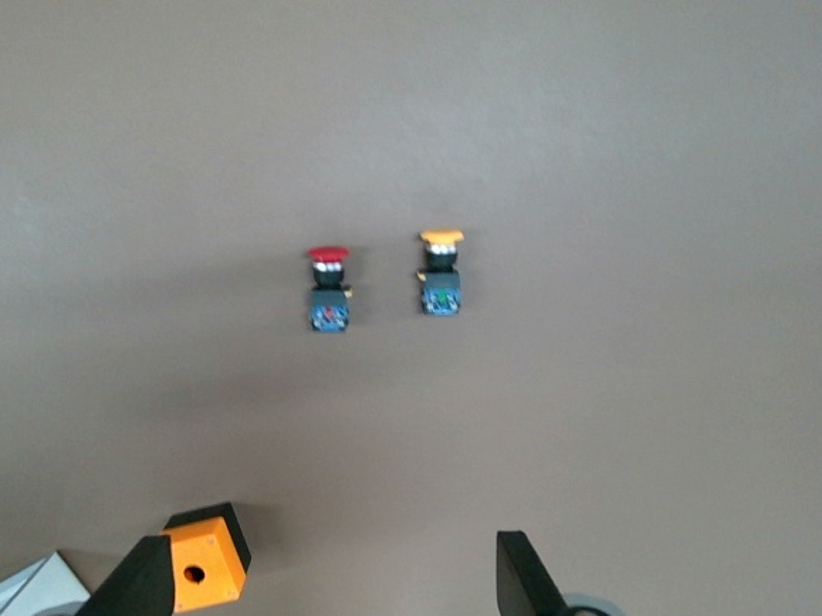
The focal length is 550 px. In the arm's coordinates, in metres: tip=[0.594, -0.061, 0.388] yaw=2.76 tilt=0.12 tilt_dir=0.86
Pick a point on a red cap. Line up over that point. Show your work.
Red cap: pixel (325, 254)
Going straight down, the gripper lands at: (371, 311)
Offset right in the picture ≈ -0.041 m
Offset up in the picture ≈ 0.059 m
Picture right, in the arm's axes = (cos(yaw), sin(yaw)) = (cos(2.76), sin(2.76)) = (-0.928, 0.372)
Picture up, in the arm's axes = (-sin(yaw), cos(yaw)) = (-0.372, -0.928)
Move = offset right × picture right + offset up × picture up = -0.041 × (-0.928, 0.372) + 0.059 × (-0.372, -0.928) = (0.016, -0.070) m
Target = tip + move = (0.594, -0.061) + (0.016, -0.070) = (0.610, -0.131) m
Distance to move = √(0.016² + (-0.070)²) = 0.072 m
Lined up to begin with (within 0.02 m)? 0.072 ≥ 0.02, so no
